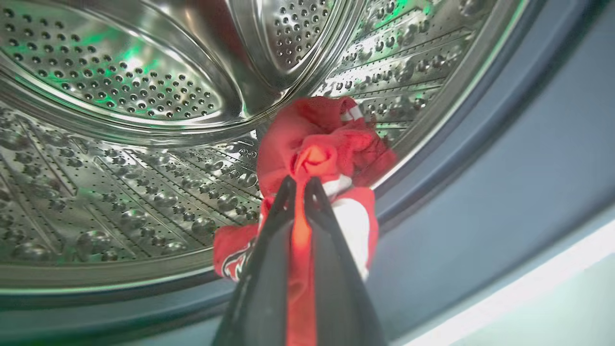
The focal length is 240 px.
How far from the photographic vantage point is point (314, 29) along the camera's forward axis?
0.39m

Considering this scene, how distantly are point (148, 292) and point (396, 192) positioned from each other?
0.616 feet

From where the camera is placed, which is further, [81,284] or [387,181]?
[387,181]

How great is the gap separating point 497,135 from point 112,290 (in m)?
0.26

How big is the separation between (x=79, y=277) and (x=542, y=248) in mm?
256

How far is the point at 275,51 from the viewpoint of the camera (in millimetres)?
392

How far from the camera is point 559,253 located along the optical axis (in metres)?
0.11

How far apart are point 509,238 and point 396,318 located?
0.257ft

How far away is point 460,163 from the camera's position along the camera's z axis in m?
0.16

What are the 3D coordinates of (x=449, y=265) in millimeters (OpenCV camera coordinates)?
(87, 60, 142)

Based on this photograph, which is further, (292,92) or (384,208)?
(292,92)

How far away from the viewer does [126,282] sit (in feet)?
0.49

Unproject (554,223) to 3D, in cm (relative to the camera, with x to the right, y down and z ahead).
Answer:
(12.3, 2.8, 11.1)

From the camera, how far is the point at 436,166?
170 mm

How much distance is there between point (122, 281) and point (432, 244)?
20.1 centimetres

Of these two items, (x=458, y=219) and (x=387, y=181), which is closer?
(x=458, y=219)

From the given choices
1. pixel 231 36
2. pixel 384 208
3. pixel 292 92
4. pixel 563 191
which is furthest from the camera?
pixel 292 92

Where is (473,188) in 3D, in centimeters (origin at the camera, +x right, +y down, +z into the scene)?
(10.5, 1.4, 14.7)

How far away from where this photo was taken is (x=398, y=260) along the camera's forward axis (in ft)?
0.53

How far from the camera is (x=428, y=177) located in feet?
0.57

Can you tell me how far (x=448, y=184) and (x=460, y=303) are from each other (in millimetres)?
72

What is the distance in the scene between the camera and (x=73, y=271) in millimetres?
135

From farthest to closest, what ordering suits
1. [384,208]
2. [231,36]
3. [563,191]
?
[231,36], [384,208], [563,191]
